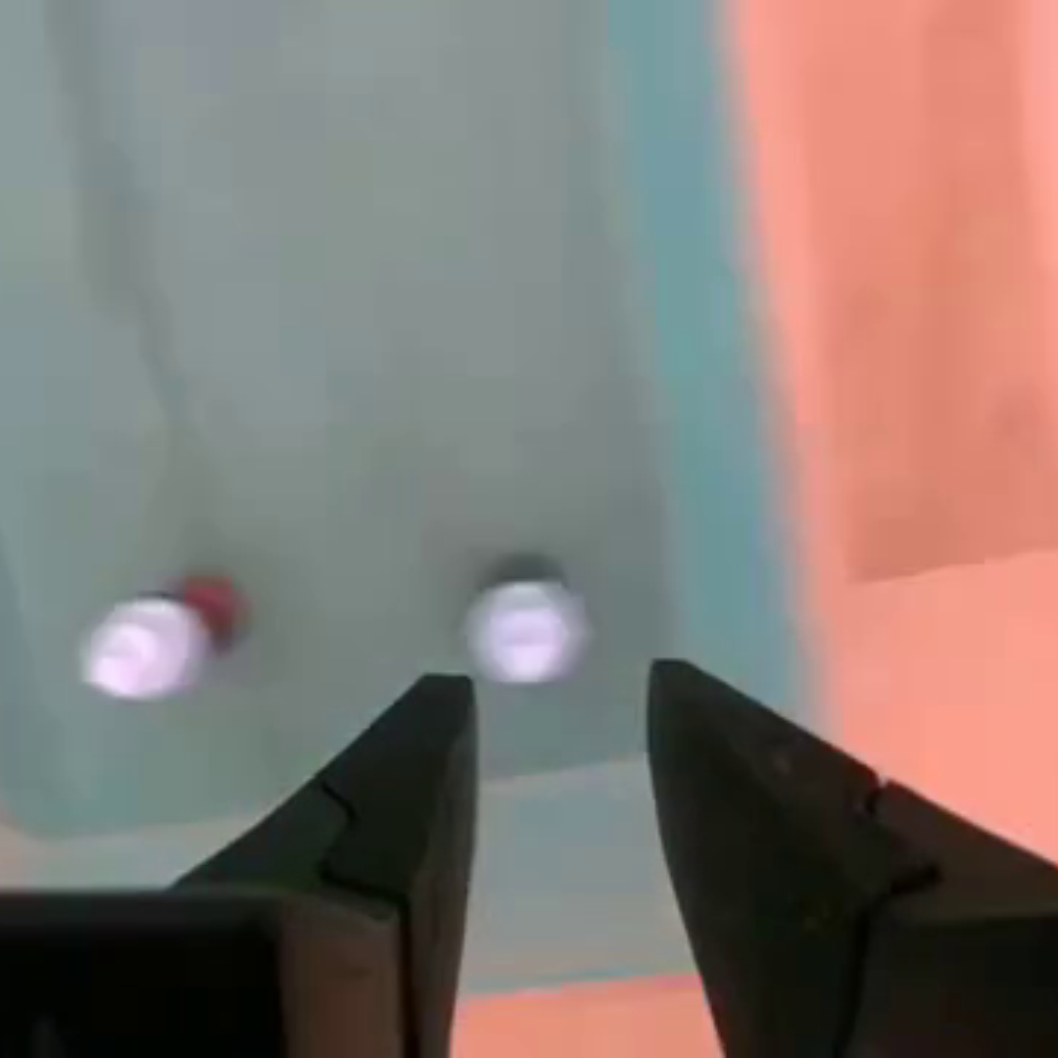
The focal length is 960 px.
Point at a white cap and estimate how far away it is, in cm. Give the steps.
Location: (151, 642)
Edge pixels: (146, 601), (146, 697)
Size in the image = 697 - 601 = 96 px
Actual size ~ 1.8 cm
Depth = focal length * actual size / size in the image = 960 * 1.8 / 96 = 18.0 cm
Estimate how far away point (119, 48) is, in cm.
19.6
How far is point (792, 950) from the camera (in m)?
0.071
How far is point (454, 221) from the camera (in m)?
0.197
